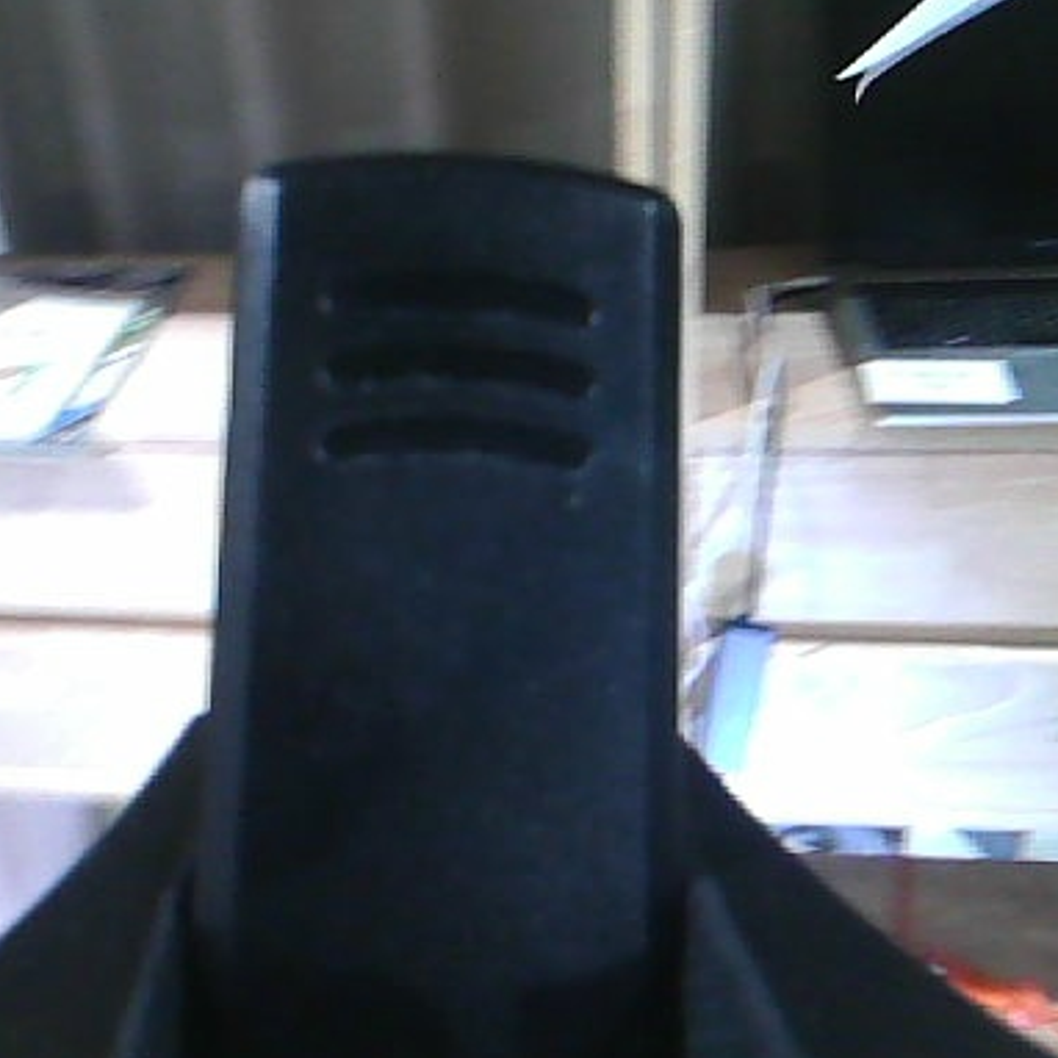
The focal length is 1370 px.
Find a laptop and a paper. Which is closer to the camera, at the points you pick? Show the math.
Laptop: at (1053, 203), depth ≈ 98.6 cm
Paper: at (887, 380), depth ≈ 85.5 cm
Depths: 85.5 < 98.6
Answer: paper
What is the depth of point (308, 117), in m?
1.15
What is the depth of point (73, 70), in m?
1.15
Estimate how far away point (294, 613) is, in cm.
9.8
